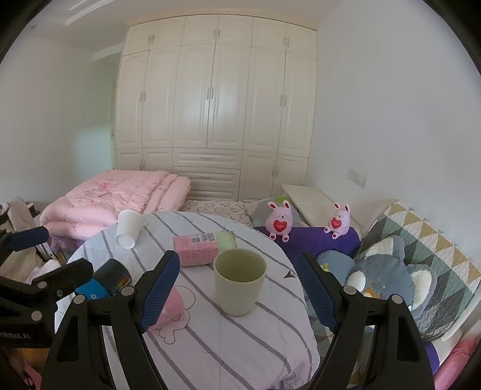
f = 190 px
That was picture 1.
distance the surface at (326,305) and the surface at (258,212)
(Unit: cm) 135.9 centimetres.
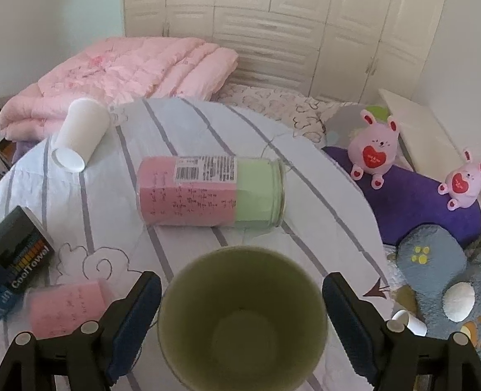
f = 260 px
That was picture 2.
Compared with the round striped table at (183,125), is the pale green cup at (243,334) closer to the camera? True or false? True.
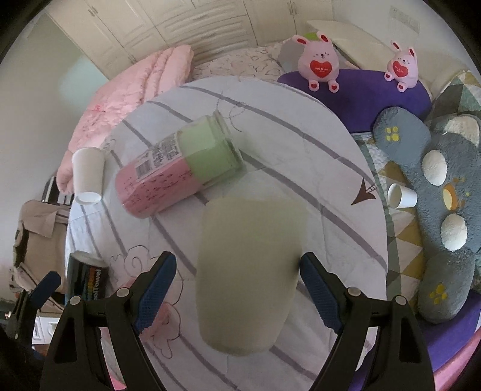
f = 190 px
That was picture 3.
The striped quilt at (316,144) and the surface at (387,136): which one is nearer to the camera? The striped quilt at (316,144).
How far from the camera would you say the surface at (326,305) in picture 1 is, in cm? 6.9 centimetres.
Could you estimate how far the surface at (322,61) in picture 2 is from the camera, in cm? 162.2 centimetres.
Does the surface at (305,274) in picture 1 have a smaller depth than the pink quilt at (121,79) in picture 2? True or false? True.
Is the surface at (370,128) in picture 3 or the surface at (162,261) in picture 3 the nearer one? The surface at (162,261) in picture 3.
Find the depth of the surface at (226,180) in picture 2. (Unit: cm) 21.8 centimetres.
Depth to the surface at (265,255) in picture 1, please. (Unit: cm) 43.8 centimetres.
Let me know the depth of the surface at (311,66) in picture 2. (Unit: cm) 167.3 centimetres.
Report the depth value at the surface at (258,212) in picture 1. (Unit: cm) 142.3 centimetres.
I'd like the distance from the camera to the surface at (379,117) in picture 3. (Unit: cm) 39.2 centimetres.
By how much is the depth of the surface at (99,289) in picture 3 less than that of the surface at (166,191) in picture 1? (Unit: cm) 117.1 centimetres.
